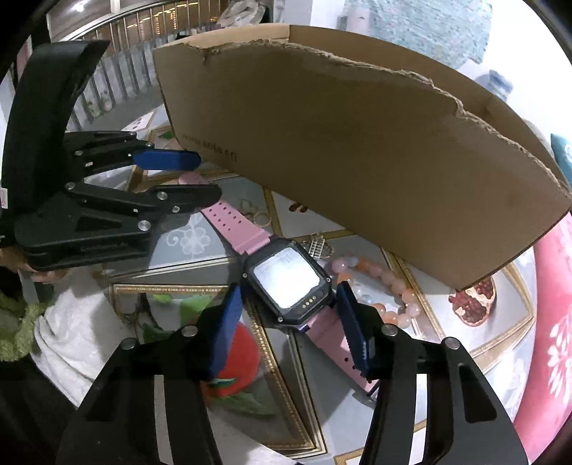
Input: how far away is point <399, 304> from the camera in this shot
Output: About 11.7 cm.
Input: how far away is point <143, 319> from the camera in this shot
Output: About 9.9 cm.
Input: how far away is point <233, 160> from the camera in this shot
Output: About 15.3 cm.
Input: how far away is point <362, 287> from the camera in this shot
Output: About 12.2 cm.
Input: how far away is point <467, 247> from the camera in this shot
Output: About 9.0 cm.
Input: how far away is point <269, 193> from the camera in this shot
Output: About 15.5 cm.
